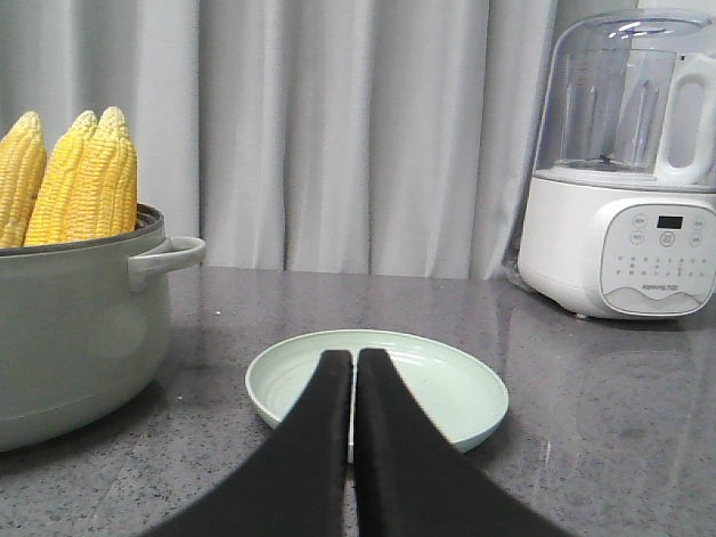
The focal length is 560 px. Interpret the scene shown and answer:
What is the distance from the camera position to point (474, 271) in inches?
34.09

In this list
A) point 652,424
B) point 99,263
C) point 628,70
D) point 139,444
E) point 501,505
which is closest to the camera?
point 501,505

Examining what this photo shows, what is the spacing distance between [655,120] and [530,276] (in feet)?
0.802

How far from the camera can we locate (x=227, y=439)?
0.393m

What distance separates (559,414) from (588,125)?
443 millimetres

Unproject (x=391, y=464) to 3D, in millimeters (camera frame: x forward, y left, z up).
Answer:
(75, -4, -26)

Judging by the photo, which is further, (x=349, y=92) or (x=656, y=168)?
(x=349, y=92)

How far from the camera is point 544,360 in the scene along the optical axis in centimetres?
56.9

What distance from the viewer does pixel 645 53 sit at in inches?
26.30

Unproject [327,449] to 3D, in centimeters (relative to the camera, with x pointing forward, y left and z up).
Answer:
(7.9, 0.4, -2.5)

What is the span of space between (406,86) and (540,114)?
7.74 inches

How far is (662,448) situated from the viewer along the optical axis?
1.377ft

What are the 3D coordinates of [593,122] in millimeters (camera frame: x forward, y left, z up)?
(740, -310, 192)

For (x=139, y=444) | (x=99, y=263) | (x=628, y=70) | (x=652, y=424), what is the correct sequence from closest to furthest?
(x=99, y=263) → (x=139, y=444) → (x=652, y=424) → (x=628, y=70)

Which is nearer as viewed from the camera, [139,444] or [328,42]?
[139,444]

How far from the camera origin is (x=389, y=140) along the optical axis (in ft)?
2.662

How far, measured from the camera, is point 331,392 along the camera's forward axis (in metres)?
0.095

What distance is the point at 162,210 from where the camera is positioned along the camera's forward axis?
0.807 metres

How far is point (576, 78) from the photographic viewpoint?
73.5 centimetres

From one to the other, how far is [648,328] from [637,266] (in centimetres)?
8.7

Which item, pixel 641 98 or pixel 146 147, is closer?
pixel 641 98

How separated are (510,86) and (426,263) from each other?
0.283 meters

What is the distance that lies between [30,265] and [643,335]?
2.043 feet
